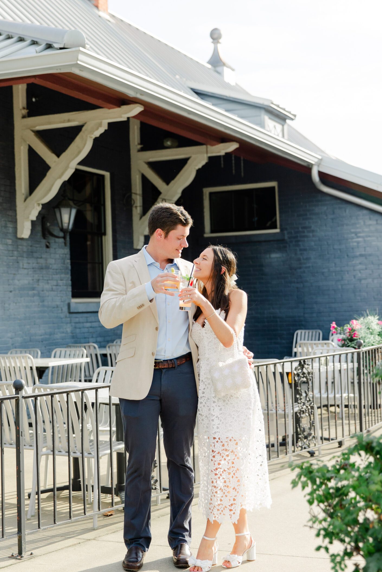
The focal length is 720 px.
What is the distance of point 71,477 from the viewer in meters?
4.52

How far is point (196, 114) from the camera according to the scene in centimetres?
887

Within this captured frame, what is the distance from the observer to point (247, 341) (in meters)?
13.5

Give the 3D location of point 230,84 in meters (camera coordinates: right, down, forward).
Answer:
(0.92, -4.72, 16.88)

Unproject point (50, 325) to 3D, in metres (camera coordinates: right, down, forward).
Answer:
(-1.95, 0.55, 10.07)

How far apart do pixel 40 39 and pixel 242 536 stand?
516 centimetres

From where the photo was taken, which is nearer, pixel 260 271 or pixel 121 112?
pixel 121 112

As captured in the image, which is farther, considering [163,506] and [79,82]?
[79,82]

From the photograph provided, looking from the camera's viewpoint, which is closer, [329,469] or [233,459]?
[329,469]

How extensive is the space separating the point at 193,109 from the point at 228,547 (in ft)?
19.2

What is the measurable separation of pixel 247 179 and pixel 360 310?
3229mm

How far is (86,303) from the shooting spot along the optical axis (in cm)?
1086

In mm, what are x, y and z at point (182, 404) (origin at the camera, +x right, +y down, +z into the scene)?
(-40, 596, 3628)

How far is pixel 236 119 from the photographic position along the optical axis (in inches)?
384

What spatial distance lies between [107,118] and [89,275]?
319 cm

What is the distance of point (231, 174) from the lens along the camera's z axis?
44.6 feet

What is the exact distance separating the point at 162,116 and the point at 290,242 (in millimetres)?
4364

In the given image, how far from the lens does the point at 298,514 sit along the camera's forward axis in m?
4.68

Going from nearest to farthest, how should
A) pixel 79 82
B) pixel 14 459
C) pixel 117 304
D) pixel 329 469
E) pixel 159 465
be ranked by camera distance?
pixel 329 469 < pixel 117 304 < pixel 159 465 < pixel 14 459 < pixel 79 82

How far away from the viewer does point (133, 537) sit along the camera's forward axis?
3643mm

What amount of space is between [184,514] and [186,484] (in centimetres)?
15

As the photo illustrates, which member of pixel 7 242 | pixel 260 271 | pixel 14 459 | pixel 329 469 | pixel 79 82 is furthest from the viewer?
pixel 260 271

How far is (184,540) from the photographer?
12.2ft
